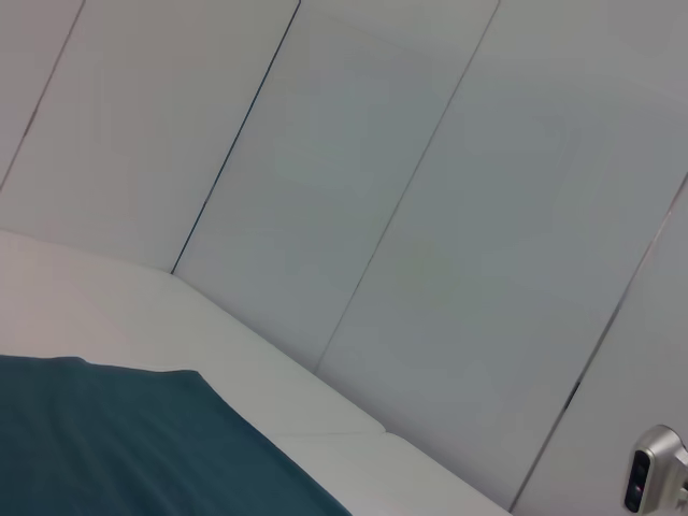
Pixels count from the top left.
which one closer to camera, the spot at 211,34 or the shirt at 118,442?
shirt at 118,442
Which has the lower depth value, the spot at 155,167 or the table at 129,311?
table at 129,311
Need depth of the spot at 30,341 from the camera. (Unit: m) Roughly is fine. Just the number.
0.67
